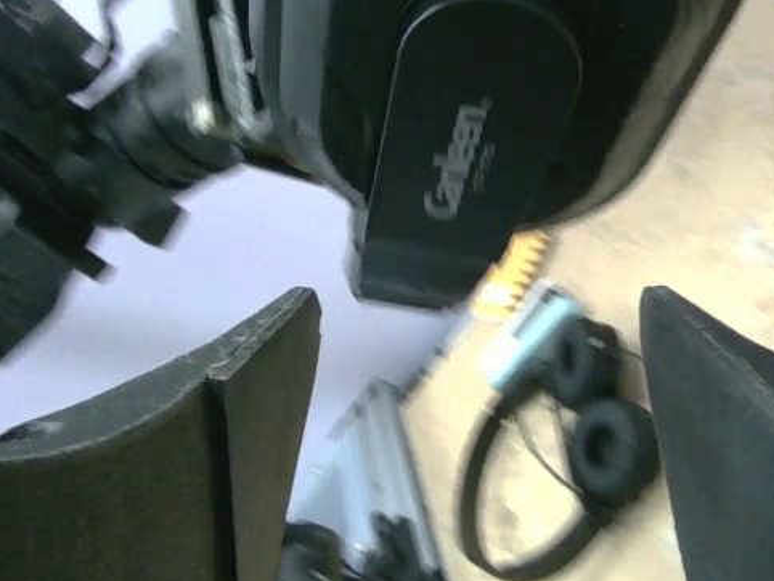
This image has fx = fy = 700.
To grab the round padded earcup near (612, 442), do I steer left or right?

Right.

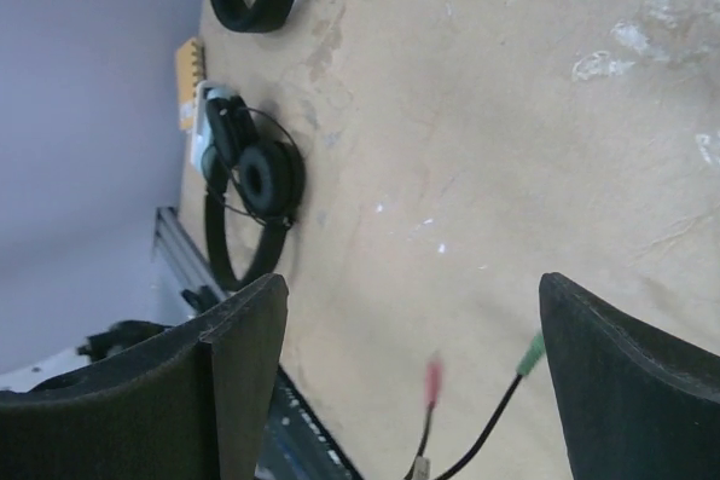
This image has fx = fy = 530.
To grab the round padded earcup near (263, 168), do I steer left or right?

Left.

